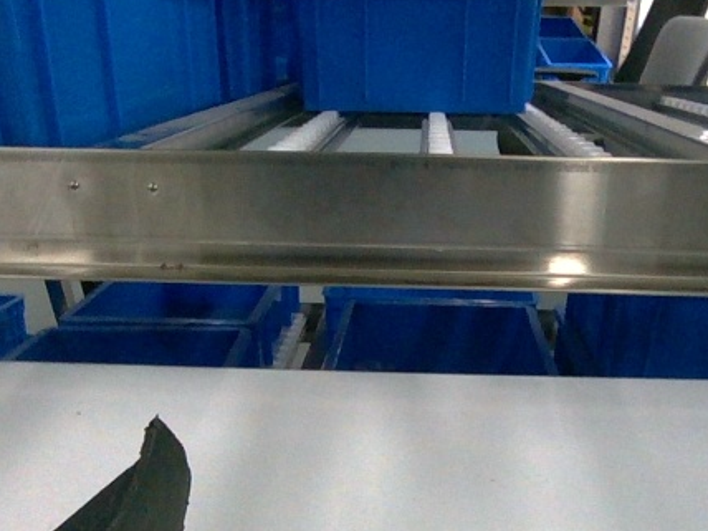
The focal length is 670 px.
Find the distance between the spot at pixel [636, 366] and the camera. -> 826 mm.
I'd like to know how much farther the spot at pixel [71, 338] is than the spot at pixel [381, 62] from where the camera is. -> That's about 184 mm.
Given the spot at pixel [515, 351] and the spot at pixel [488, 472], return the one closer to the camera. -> It looks like the spot at pixel [488, 472] is nearer.
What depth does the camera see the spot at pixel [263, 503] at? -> The camera is 426 mm from the spot at pixel [263, 503].
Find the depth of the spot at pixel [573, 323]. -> It's about 1012 mm away.
